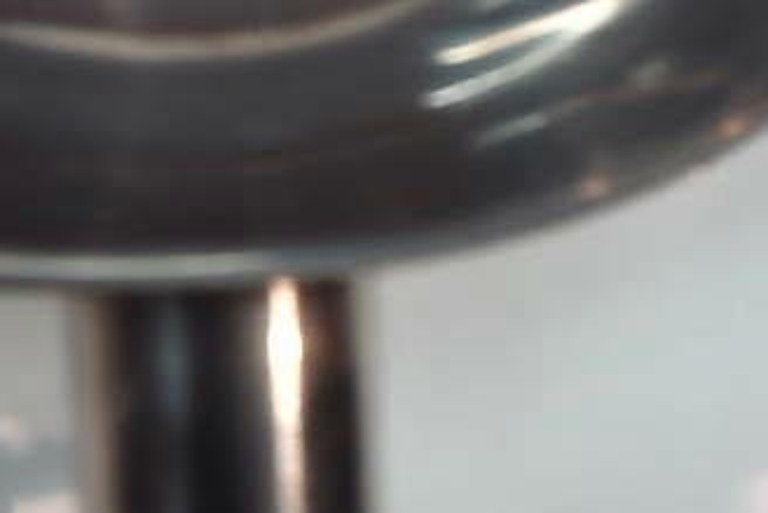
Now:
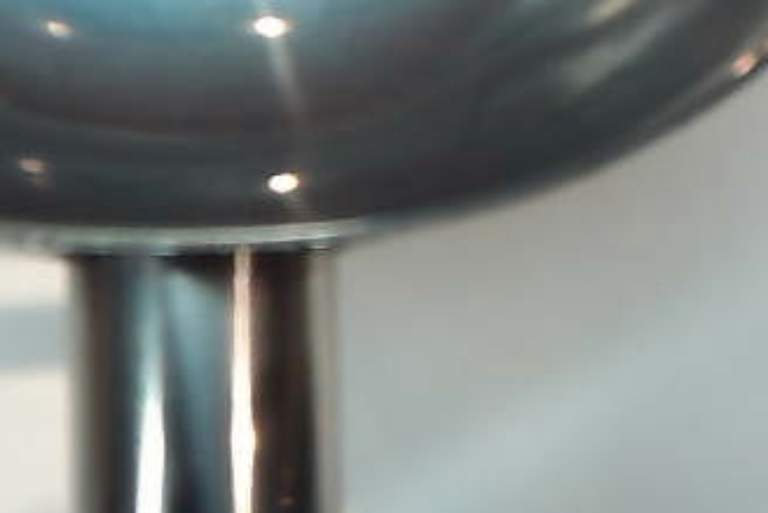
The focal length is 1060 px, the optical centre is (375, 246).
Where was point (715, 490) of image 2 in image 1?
[593, 390]
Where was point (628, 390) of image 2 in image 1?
[531, 249]
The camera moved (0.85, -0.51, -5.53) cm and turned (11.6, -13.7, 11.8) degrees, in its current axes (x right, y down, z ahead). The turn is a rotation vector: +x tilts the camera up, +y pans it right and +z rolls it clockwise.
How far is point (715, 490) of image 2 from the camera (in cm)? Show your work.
Same point in image 1: (593, 390)
Lens distortion: small
Corrected for the turn = (593, 390) rotated by (-11.6, 13.7, -11.8) degrees = (947, 557)
Shift in x = 947 − 715 = 232 px
Pixels from centre = 947 − 375 = 572 px
Depth = (focal length × move right − pixels from centre × move ahead) / shift = (1060 × 0.85 − 572 × (-5.53)) / 232 = (901 − (-3163.16)) / 232 = 4064.16 / 232 = 17.5 cm
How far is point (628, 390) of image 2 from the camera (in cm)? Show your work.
Same point in image 1: (531, 249)
Lens distortion: small
Corrected for the turn = (531, 249) rotated by (-11.6, 13.7, -11.8) degrees = (830, 411)
Shift in x = 830 − 628 = 202 px
Pixels from centre = 830 − 375 = 455 px
Depth = (focal length × move right − pixels from centre × move ahead) / shift = (1060 × 0.85 − 455 × (-5.53)) / 202 = (901 − (-2516.15)) / 202 = 3417.15 / 202 = 16.9 cm
